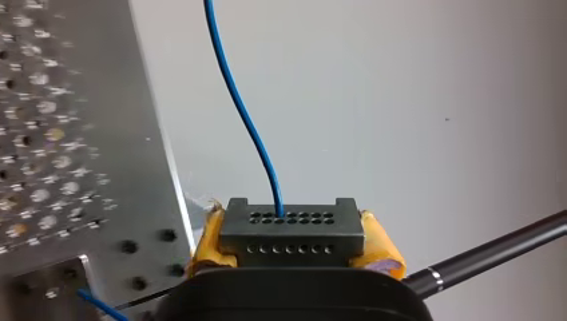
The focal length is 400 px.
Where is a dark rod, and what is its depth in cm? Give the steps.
Position in the image: (496, 249)
Edges: (484, 243), (494, 266)
Span in pixels = √((494 - 484)² + (266 - 243)²) = 25 px
True span ≈ 2.9 cm
Distance from the camera = focal length · true span / span in pixels = 400 · 2.9 / 25 = 46.4 cm
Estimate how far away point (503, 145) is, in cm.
47.4
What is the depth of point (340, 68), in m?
0.384
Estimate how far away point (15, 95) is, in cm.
27.9
